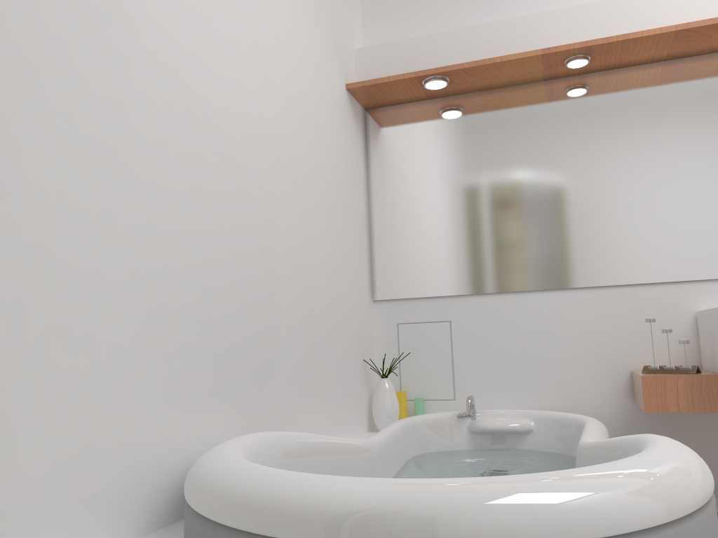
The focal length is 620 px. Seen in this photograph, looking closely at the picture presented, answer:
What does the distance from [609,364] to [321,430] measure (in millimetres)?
1175

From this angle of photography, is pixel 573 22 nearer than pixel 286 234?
No

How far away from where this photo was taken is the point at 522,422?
2361mm

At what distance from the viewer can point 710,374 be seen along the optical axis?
6.61 feet

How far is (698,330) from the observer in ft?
7.73

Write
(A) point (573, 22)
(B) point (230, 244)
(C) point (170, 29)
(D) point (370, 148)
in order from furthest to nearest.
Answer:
(D) point (370, 148), (A) point (573, 22), (B) point (230, 244), (C) point (170, 29)

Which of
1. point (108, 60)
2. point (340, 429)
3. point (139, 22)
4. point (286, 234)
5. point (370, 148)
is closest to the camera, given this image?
point (108, 60)

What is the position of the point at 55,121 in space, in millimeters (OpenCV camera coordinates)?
(-529, -257, 1082)

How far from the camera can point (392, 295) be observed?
9.01 ft

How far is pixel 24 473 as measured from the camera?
968mm

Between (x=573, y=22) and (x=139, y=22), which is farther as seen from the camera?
(x=573, y=22)

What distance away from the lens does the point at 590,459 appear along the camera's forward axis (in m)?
1.52

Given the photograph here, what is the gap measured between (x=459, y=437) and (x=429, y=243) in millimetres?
827

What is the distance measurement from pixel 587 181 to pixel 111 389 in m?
2.04

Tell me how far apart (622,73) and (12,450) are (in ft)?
8.18

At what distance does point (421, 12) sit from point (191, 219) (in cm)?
188

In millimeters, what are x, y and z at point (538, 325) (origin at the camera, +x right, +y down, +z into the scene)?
(733, 231, 2543)

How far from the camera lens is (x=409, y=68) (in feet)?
8.83

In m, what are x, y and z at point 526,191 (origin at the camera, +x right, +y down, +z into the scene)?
(0.70, -0.32, 2.61)

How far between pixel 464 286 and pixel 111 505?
1.79 m

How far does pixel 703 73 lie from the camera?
2.43 metres

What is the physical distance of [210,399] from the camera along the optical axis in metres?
1.47

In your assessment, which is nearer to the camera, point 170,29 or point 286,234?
point 170,29
